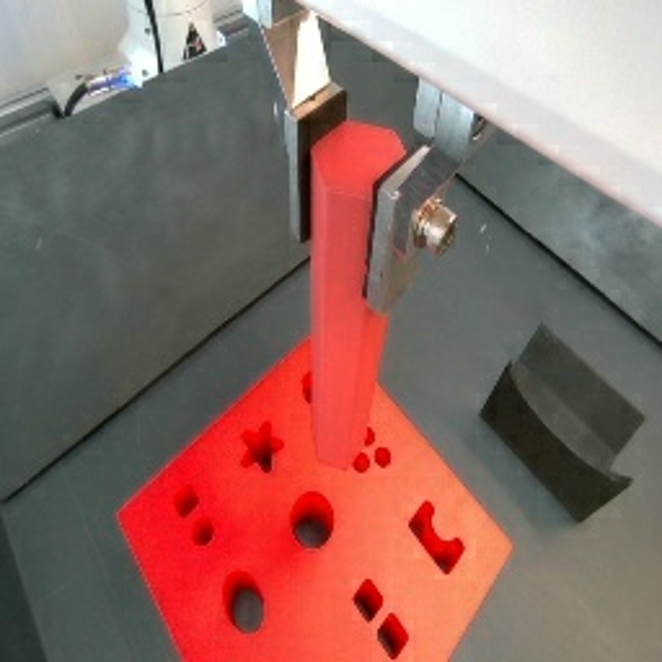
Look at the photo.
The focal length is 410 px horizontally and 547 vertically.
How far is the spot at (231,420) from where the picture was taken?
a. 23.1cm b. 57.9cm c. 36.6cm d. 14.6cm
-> c
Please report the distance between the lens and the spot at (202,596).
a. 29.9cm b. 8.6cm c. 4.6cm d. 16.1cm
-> a
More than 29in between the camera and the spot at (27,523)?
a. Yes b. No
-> b
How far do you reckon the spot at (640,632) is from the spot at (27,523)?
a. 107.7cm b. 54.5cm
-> b
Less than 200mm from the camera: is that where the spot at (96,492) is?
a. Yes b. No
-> b
